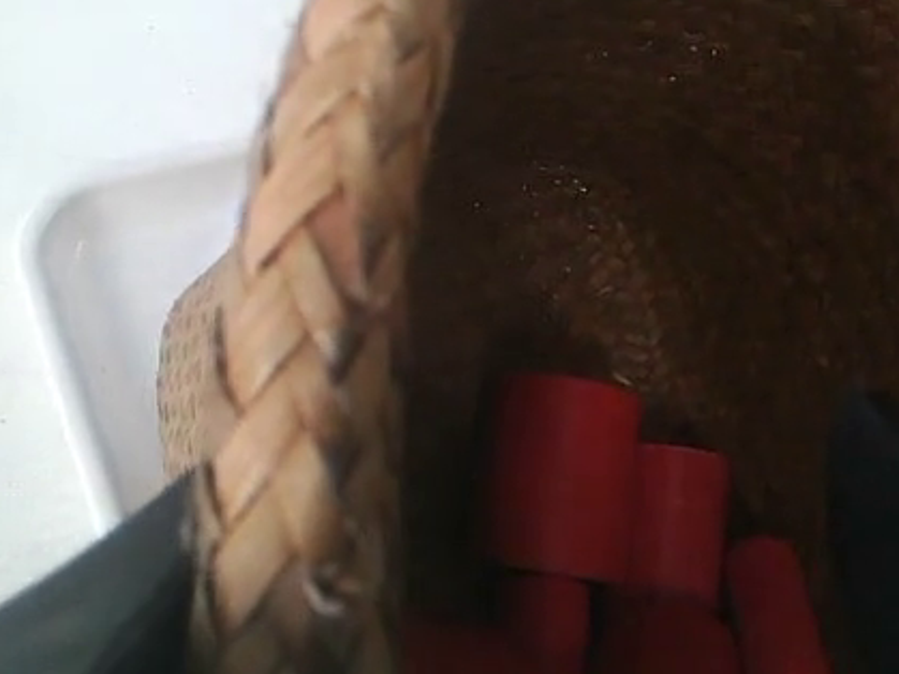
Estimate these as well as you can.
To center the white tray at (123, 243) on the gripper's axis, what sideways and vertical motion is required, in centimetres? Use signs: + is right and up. (-14.4, -6.5)
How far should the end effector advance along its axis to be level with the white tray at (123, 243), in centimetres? 21.1
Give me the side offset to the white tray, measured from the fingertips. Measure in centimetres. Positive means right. -14.4
